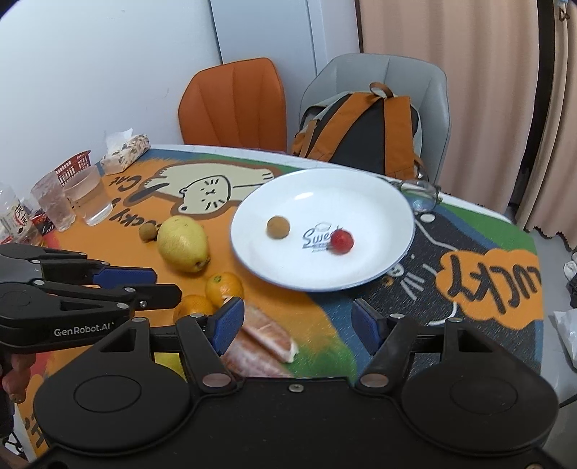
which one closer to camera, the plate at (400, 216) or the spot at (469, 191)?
The plate at (400, 216) is closest.
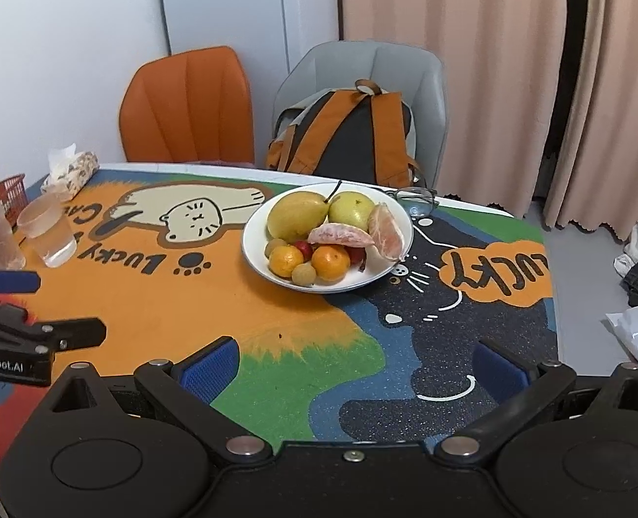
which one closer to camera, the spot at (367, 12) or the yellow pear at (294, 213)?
The yellow pear at (294, 213) is closest.
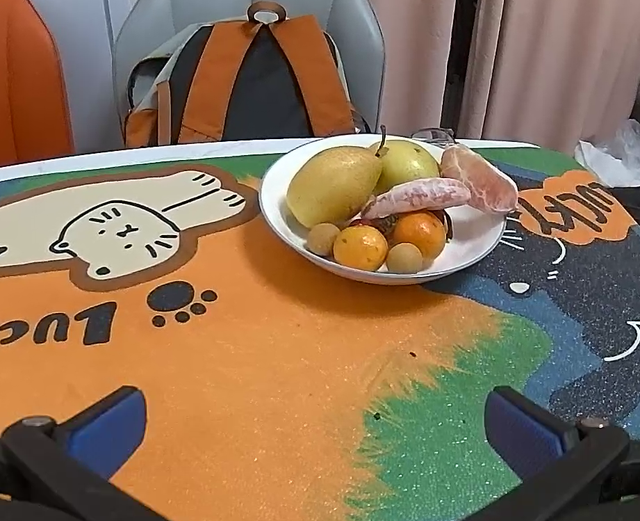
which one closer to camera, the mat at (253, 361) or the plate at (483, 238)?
The mat is closest.
